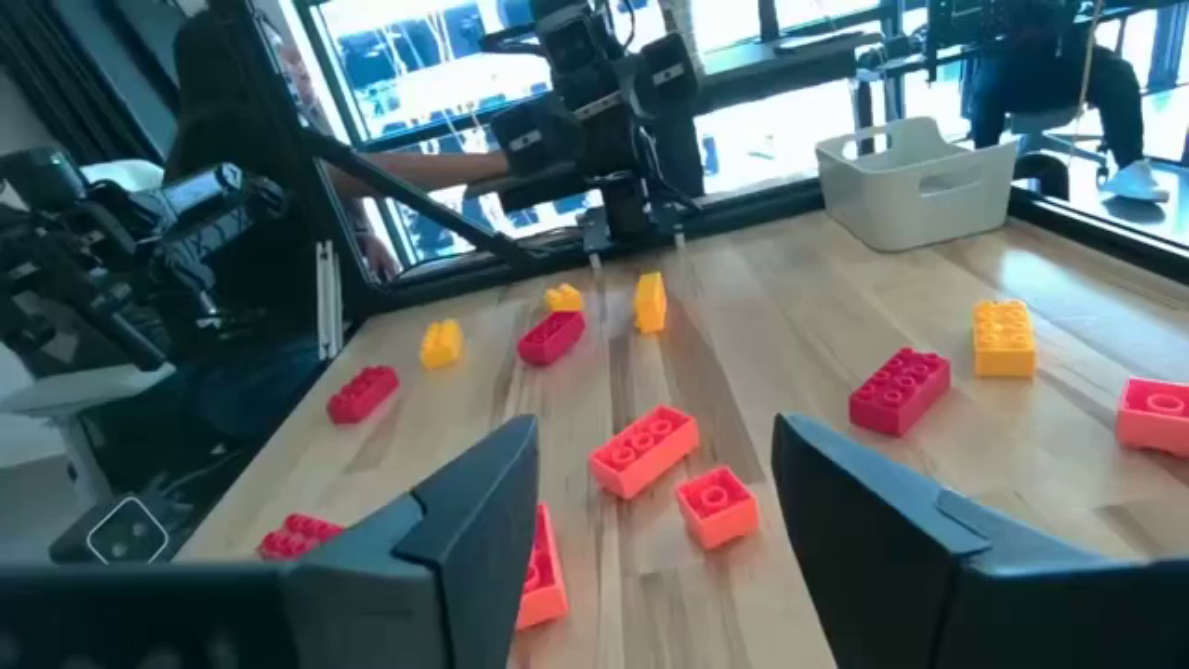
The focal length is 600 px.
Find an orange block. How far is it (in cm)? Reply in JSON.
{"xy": [651, 446], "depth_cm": 36.0}
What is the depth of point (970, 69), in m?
2.707
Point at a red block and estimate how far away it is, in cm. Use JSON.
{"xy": [905, 387], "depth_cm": 35.7}
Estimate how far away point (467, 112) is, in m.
3.512
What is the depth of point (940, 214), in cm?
54.8
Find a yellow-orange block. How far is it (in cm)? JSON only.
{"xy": [1006, 344], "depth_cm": 37.1}
